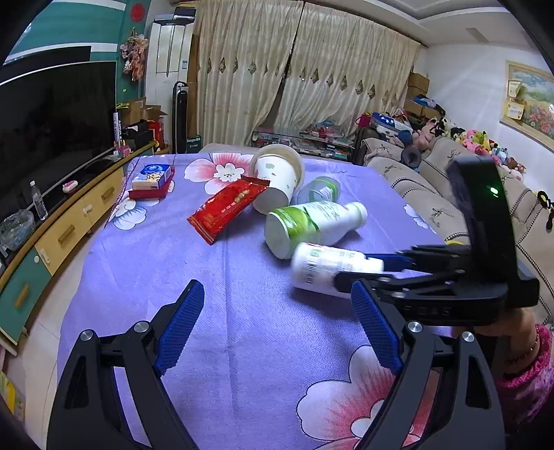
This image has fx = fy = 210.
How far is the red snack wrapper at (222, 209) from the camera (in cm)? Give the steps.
Real span ≈ 10.8 cm
Edge pixels: (198, 232), (257, 178)
Span in the image = √((257 − 198)² + (232 − 178)²) = 80 px
Distance from the camera = focal length × real span ÷ span in the image = 210 × 10.8 ÷ 80 = 28.4 cm
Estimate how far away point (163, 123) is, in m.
1.880
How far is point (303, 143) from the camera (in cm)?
241.7
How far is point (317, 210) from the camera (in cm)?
23.9
